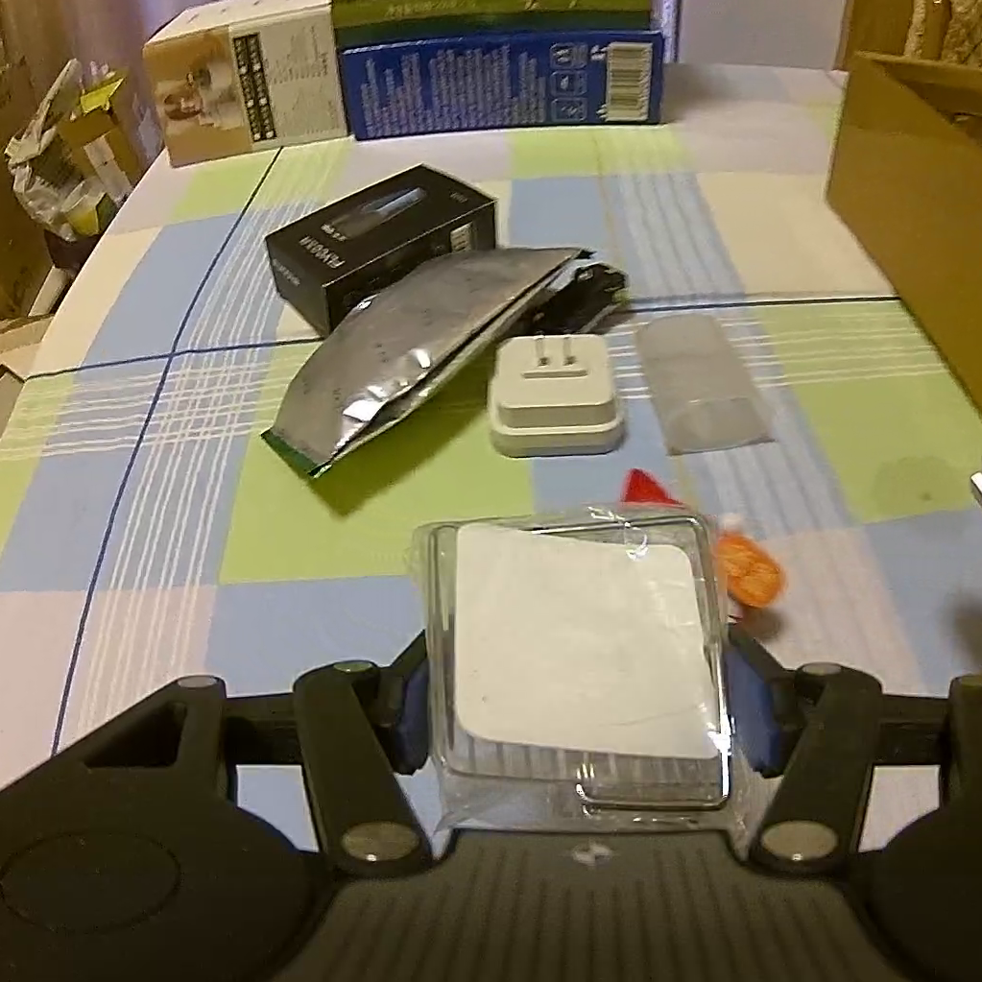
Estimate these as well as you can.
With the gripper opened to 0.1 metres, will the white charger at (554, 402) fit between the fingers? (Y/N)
Y
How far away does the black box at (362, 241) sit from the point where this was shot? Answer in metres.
about 0.391 metres
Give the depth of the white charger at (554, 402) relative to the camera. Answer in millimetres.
about 332 millimetres
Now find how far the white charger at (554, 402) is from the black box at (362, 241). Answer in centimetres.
about 16.5 centimetres
